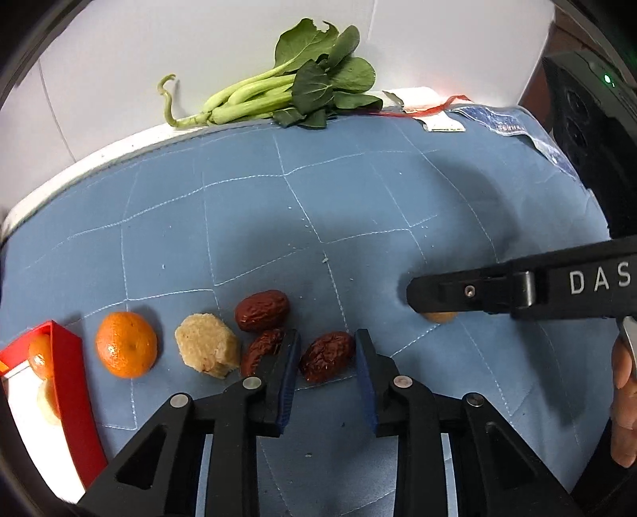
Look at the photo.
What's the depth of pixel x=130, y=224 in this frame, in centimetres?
~13.2 centimetres
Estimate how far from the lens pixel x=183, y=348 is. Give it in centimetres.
~9.5 centimetres
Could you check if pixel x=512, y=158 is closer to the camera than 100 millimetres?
nope
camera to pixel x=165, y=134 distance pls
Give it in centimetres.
~18.7 centimetres
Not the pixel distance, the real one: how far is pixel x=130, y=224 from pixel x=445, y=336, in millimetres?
~219 millimetres
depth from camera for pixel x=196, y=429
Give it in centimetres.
~6.0 centimetres
